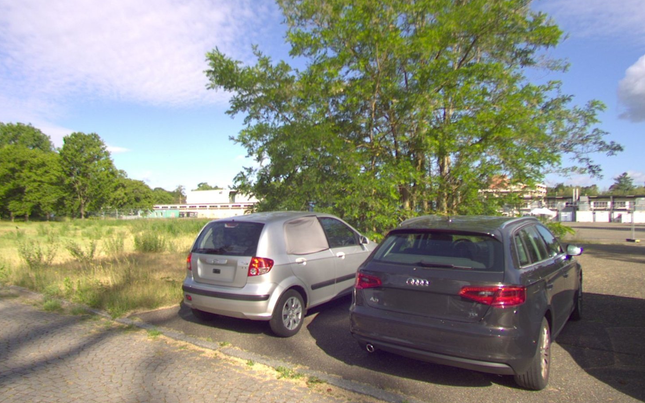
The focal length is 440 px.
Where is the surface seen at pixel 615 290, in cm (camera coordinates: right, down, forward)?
(490, 145, 786)

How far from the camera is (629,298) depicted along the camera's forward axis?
23.8 ft

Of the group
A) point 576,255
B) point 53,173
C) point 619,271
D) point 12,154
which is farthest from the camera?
point 12,154

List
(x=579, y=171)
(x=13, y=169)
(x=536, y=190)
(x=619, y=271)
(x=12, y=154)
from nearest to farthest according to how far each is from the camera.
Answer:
1. (x=619, y=271)
2. (x=536, y=190)
3. (x=579, y=171)
4. (x=13, y=169)
5. (x=12, y=154)

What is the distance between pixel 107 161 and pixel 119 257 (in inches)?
1832

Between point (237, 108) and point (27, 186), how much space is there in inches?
2408

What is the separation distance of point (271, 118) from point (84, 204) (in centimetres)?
5378

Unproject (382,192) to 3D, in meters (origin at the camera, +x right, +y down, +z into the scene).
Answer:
(1.20, -0.18, 9.14)

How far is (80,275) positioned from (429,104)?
29.1 feet

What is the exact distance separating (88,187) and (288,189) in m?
54.9

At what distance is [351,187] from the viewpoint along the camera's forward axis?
10.4m

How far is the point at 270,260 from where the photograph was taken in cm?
500

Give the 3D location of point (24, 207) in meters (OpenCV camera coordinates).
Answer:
(-42.85, 0.80, 60.35)

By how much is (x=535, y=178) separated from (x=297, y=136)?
18.0ft

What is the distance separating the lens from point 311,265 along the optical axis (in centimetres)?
564

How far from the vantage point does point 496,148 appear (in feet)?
37.2

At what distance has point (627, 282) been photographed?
8657 millimetres

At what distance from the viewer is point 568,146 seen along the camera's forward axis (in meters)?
15.0

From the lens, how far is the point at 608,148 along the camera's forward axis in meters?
13.0

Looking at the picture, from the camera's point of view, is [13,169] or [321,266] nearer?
[321,266]

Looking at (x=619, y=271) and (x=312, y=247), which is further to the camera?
(x=619, y=271)

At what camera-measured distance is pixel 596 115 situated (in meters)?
10.6

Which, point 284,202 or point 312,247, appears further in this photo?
point 284,202
